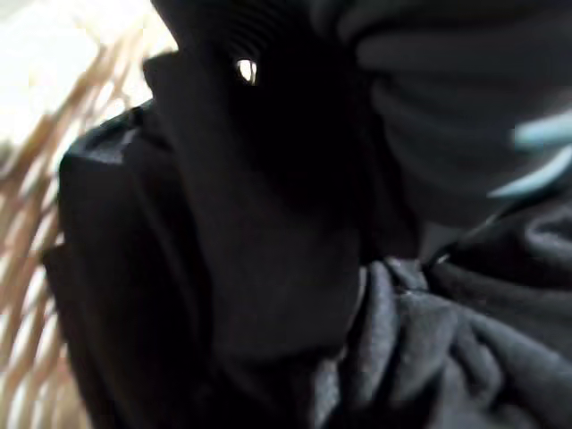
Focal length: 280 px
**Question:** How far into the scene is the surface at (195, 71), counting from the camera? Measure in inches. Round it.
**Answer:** 3

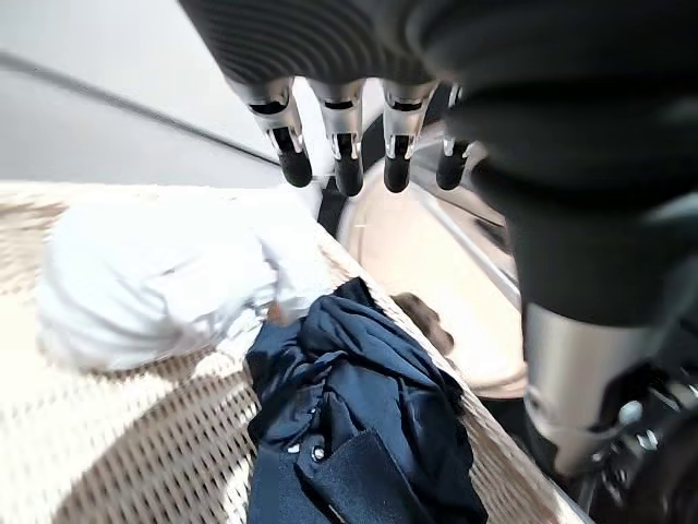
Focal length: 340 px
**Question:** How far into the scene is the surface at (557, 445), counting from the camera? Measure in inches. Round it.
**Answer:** 3

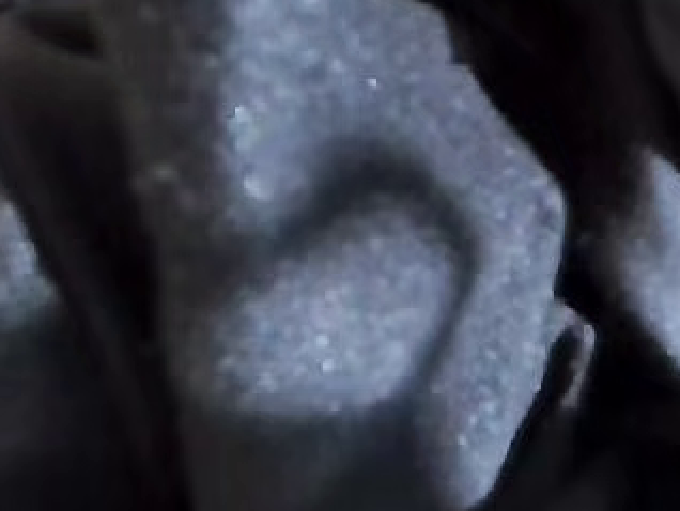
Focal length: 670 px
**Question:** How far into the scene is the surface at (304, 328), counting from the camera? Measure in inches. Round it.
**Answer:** 2

